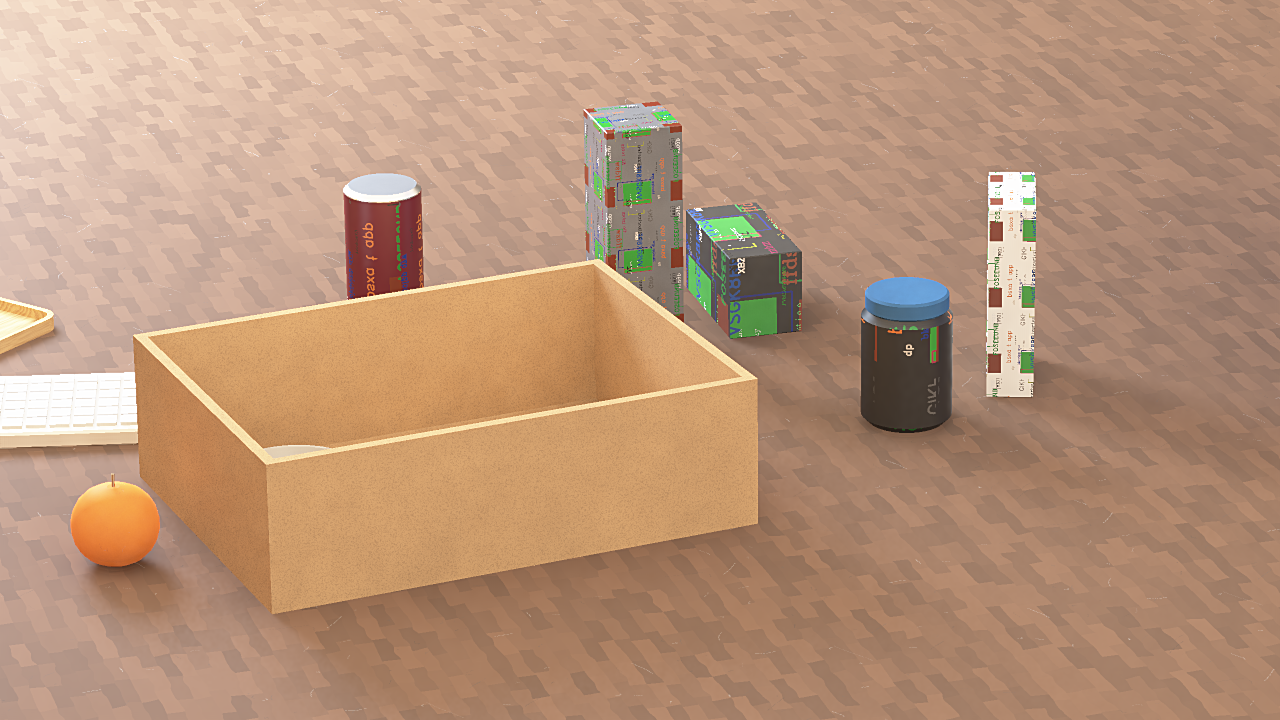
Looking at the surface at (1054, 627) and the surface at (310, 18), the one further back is the surface at (310, 18).
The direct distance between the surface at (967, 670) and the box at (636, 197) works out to 0.7 meters.
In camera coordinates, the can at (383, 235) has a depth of 4.3 meters.
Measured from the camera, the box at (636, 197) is 4.3 meters away.
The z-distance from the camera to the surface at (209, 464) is 3.9 meters.
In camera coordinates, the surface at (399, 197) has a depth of 4.3 meters.
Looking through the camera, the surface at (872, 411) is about 4.1 meters away.
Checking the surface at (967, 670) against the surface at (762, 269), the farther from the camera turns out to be the surface at (762, 269).
